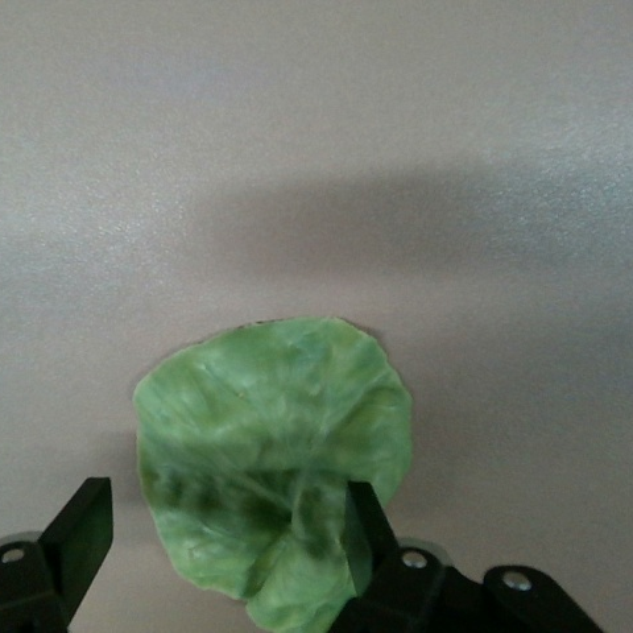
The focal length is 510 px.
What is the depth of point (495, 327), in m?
0.163
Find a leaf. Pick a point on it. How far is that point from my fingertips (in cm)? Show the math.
Where the fingertips would meet: at (227, 515), depth ≈ 16.4 cm
Leaf: at (272, 414), depth ≈ 16.7 cm
Forward = object depth − fingertip depth = 16.7 − 16.4 = 0.3 cm
Right of the fingertips ≈ 1.4 cm
Down from the fingertips ≈ -3.2 cm
Total distance = √(forward² + right² + down²) = √(0.3² + 1.4² + (-3.2)²) = 3.5 cm
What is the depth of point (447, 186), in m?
0.156
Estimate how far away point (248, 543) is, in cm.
17.7
